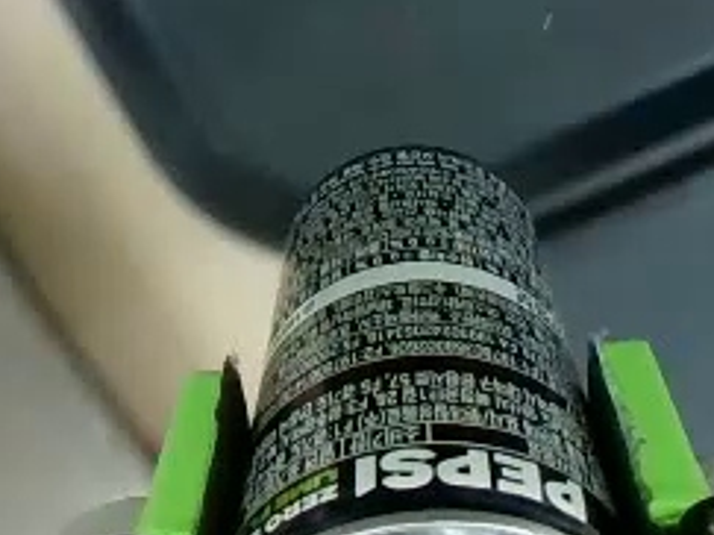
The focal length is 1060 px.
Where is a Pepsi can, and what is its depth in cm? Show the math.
Position in the image: (412, 389)
Opposite edges: (248, 459), (591, 449)
Size in the image = √((591 − 248)² + (459 − 449)²) = 343 px
True size ≈ 4.1 cm
Distance from the camera = focal length × true size ÷ size in the image = 1060 × 4.1 ÷ 343 = 12.7 cm
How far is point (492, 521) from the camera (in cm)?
9.9
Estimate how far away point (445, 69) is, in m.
0.276
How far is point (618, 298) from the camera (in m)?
0.302
